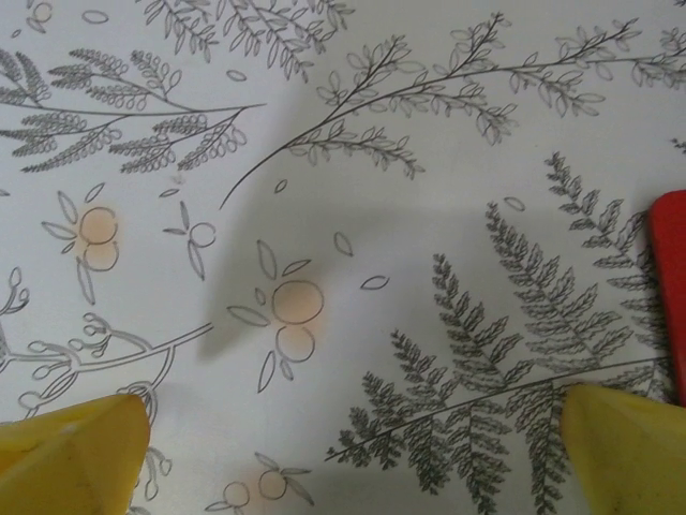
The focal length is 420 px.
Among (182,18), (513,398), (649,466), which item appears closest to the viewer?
(649,466)

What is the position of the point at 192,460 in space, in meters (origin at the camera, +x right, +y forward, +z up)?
(-0.038, 0.101, -0.049)

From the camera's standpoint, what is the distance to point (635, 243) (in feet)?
0.320

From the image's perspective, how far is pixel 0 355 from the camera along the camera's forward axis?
109 mm

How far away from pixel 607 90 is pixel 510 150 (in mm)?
28

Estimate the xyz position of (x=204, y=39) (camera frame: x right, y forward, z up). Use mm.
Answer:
(-40, 115, 61)

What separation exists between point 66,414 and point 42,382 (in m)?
0.035

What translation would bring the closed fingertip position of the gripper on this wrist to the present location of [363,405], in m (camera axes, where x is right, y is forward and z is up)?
(0.002, 0.005, 0.000)

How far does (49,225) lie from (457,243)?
0.108 m

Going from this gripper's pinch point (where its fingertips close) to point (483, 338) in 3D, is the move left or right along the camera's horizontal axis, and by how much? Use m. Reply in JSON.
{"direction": "right", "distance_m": 0.030}

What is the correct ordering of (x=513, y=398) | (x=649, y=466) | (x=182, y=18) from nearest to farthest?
(x=649, y=466), (x=513, y=398), (x=182, y=18)

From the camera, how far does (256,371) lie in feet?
0.335

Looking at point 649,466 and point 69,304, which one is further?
point 69,304

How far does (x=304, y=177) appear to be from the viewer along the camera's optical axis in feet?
0.351

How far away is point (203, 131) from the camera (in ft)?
0.365

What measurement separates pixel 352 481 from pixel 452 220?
6.6 centimetres

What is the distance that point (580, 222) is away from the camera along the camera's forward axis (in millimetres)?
99

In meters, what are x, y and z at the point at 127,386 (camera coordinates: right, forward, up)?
(-0.055, 0.105, -0.032)

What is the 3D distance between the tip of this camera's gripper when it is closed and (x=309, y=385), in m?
0.013

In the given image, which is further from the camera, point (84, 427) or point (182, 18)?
point (182, 18)

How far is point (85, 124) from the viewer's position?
0.115 meters

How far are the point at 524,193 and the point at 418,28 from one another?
52mm

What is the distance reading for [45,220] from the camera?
4.43 inches

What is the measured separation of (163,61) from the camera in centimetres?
11.5

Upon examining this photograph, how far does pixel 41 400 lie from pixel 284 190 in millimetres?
83

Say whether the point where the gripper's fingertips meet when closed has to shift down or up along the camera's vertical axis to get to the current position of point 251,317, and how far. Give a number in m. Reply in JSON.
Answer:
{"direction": "up", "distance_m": 0.020}
